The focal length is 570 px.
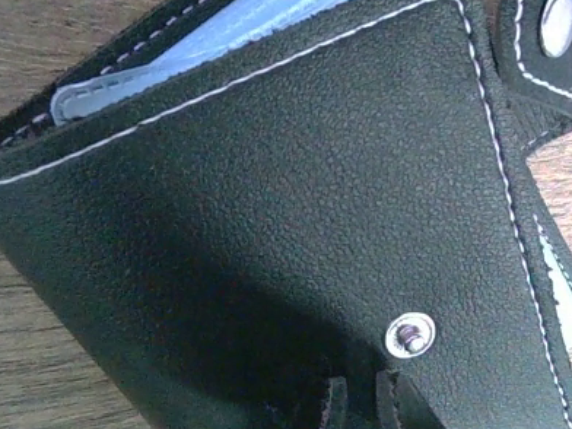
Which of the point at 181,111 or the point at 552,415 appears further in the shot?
the point at 552,415

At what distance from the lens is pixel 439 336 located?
0.297ft

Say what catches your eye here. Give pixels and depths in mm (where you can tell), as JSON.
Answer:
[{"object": "clear pockets", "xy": [251, 8]}, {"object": "card holder", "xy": [295, 226], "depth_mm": 80}, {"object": "snap stud", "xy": [407, 336], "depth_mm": 90}]

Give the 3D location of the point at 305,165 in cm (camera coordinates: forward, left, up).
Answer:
(7.6, -0.3, 0.7)

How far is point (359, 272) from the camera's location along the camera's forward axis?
84mm

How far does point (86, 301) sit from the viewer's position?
8.1 centimetres

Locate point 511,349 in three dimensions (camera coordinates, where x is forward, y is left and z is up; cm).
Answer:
(9.3, -3.8, -2.3)

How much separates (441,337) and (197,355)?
38mm

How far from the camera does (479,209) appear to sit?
83 mm

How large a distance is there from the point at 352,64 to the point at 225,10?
24mm

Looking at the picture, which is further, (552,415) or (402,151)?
(552,415)

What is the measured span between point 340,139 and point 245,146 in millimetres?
12

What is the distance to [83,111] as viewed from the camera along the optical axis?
7.9 cm

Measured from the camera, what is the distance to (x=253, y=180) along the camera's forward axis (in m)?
0.076

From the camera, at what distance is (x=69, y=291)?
0.080 m

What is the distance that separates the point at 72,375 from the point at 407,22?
0.080m

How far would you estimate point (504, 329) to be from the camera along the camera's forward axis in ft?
0.300
